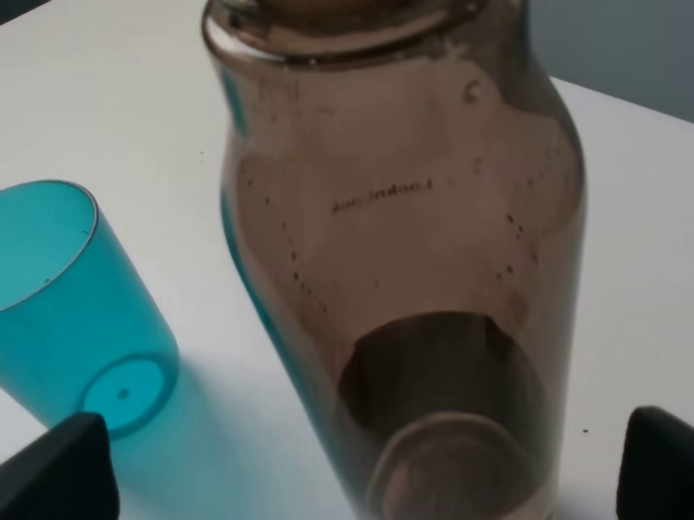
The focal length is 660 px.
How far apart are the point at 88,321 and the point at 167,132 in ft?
0.67

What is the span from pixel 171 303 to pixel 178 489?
0.09m

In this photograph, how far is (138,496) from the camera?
266 millimetres

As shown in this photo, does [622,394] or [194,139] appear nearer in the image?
[622,394]

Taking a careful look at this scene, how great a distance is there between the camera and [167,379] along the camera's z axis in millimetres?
286

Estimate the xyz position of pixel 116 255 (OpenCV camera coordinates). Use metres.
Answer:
(-0.087, -0.003, 0.248)

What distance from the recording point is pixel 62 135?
1.424 feet

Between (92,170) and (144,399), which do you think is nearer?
(144,399)

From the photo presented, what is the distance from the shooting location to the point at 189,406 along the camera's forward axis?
0.939 ft

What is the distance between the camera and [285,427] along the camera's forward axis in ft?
0.88

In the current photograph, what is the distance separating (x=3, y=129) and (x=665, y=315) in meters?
0.42

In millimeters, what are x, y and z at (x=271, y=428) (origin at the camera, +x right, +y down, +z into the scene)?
(-32, 68, 270)

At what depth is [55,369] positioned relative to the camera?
0.780 feet

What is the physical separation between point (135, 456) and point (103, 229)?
100 mm

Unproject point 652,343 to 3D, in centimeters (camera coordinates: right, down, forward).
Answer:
(12.2, 3.3, 26.9)

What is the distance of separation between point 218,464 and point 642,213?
0.22 metres

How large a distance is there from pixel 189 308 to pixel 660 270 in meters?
0.21

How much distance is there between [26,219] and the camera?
0.844 ft

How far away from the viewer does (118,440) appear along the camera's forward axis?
0.28m

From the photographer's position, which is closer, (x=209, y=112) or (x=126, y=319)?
(x=126, y=319)

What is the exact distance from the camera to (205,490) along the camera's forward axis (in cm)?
26.2
